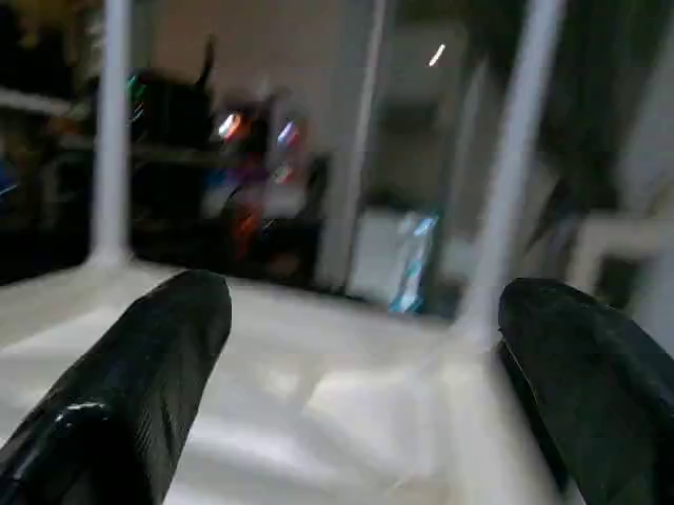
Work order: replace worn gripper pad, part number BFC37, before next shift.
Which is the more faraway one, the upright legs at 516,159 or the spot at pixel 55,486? the upright legs at 516,159
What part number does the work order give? BFC37
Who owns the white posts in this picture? Can't tell from the photo.
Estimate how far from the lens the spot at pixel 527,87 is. 500 millimetres
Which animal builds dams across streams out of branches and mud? Beavers build dams out of branches and mud.
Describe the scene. Two black gripper fingers reach in from the lower corners over a pale, wrinkled surface with white upright posts around it. Behind it is a blurry, cluttered indoor room with dark objects and a few bright, colourful glints.
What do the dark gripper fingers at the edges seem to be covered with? They seem to be covered with a shiny black material like rubber or plastic.
